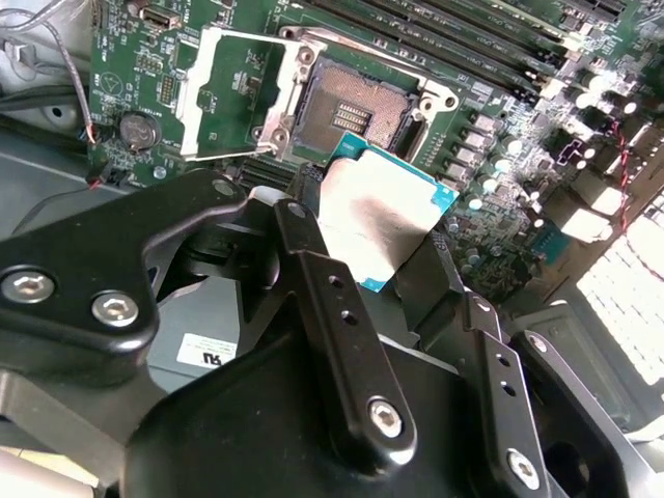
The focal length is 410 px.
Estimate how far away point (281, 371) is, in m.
0.071
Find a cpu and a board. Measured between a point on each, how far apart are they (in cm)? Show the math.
Cpu: at (379, 213), depth ≈ 15.0 cm
Board: at (126, 53), depth ≈ 21.6 cm
Offset in the image plane ≈ 15.5 cm
Depth offset = 21.6 − 15.0 = 6.6 cm
Distance = √(offset in the image plane² + depth offset²) = √(15.5² + 6.6²) = 16.8 cm
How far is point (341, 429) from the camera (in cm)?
6.2
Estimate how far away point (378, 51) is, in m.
0.211
